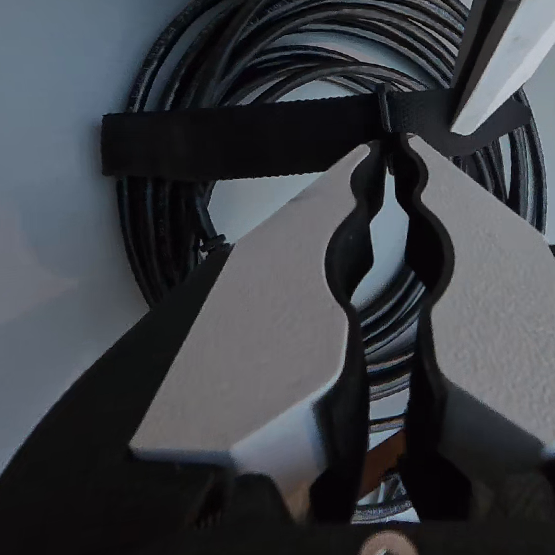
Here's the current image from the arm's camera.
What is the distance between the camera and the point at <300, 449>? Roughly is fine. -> 7 centimetres.
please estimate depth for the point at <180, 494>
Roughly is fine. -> 7 centimetres.
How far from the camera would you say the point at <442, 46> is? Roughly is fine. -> 24 centimetres.
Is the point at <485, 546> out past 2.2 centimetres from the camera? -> Yes.
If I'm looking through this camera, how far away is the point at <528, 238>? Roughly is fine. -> 9 centimetres.
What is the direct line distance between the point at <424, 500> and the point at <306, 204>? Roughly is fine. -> 21 centimetres.
